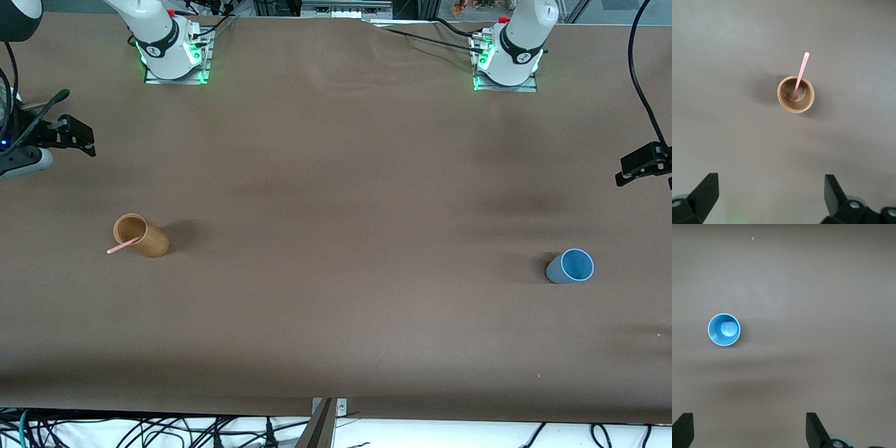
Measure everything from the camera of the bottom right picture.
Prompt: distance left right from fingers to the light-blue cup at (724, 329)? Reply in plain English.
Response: Roughly 0.100 m to the left.

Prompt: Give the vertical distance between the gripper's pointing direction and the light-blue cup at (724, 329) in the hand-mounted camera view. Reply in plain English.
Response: 0.070 m up in the tool frame.

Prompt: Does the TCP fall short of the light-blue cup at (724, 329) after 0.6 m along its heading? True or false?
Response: false

